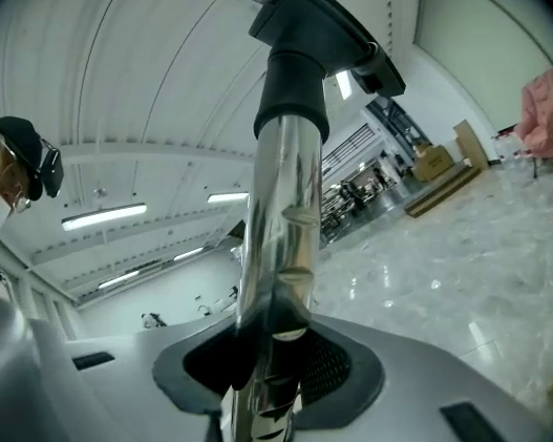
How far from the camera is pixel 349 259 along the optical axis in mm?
3022

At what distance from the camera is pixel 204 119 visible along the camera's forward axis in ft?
5.664

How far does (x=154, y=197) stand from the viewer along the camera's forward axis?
90.51 inches

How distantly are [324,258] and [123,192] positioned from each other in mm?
4685

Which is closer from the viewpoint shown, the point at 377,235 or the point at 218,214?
the point at 377,235

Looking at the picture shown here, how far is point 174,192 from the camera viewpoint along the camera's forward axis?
2.551 m

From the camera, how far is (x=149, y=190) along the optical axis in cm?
208.2

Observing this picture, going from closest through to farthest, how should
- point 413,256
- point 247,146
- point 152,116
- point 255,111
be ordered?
point 152,116
point 413,256
point 255,111
point 247,146

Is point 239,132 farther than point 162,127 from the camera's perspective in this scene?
Yes

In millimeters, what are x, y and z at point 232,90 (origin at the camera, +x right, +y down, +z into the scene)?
(-510, -1591, 1608)

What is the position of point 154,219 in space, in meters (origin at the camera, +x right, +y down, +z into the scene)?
(-2.523, -0.063, 2.791)

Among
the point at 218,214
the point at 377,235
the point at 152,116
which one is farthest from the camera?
the point at 218,214

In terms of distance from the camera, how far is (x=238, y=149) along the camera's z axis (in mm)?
2681

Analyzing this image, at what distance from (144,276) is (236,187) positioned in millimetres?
4081

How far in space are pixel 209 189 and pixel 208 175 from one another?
0.470 metres

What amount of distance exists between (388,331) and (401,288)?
558mm

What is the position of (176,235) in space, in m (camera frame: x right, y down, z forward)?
(-2.843, 0.384, 4.033)

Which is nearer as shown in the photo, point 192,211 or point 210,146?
point 210,146

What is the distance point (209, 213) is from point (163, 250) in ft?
6.318

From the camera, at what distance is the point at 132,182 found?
1725mm

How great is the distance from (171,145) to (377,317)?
295.9cm

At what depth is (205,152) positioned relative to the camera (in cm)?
213.0

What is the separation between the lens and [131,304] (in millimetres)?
3310
